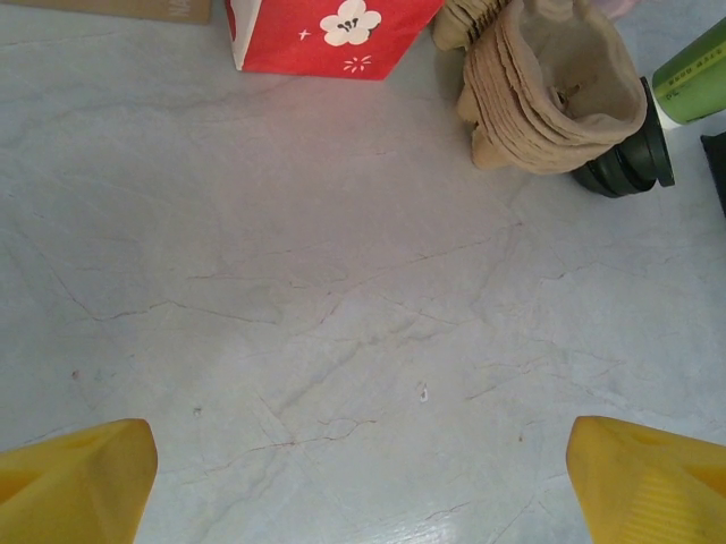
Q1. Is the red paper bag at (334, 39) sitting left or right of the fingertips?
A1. left

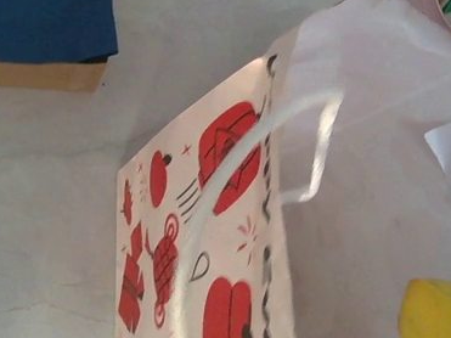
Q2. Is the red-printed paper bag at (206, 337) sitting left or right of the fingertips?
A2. right

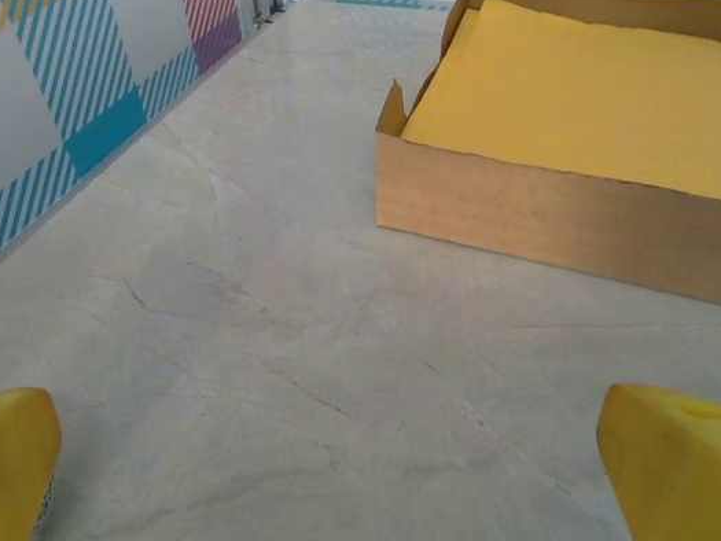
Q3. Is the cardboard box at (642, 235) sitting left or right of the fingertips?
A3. right

